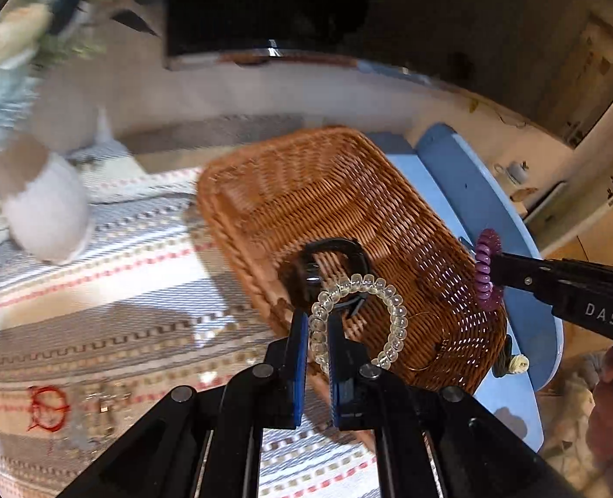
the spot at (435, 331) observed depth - 9.5 inches
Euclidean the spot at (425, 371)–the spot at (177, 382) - 8.8 inches
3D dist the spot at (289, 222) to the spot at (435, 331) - 7.4 inches
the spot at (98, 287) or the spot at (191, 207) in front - the spot at (98, 287)
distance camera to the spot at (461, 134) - 18.1 inches
